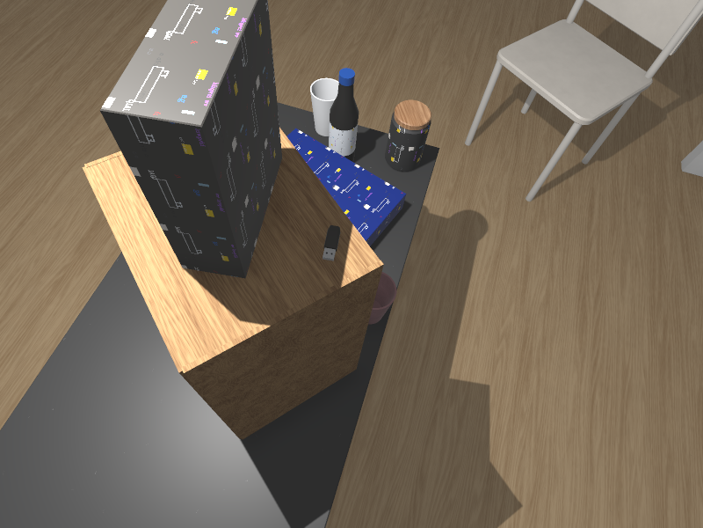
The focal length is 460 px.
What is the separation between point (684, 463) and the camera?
1.461 metres

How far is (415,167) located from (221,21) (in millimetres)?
753

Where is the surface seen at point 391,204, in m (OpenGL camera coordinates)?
(0.082, 0.122, -0.940)

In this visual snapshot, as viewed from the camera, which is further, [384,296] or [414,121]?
[414,121]

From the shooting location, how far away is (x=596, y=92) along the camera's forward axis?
161.7cm

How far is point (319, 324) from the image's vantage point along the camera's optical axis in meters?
0.519

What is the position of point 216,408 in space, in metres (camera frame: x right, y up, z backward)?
(-0.162, -0.173, -0.548)

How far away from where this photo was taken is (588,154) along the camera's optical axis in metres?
2.033

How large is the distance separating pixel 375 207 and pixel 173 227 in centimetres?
57.8

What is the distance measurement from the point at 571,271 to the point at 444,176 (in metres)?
0.644

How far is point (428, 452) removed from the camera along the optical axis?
1424 mm

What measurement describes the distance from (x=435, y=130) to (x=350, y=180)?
129.5 centimetres

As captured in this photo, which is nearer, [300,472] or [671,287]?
[300,472]

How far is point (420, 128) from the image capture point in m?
0.940

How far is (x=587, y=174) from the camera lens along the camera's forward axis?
2045 mm

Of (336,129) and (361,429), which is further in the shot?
(361,429)

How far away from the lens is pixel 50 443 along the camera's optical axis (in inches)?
28.59

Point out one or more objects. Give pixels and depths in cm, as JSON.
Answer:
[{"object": "bottle", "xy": [344, 117], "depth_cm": 91.9}, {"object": "box", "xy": [203, 128], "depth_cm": 29.1}, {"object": "USB stick", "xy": [331, 243], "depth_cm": 48.4}, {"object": "cup", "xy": [322, 106], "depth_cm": 100.4}]
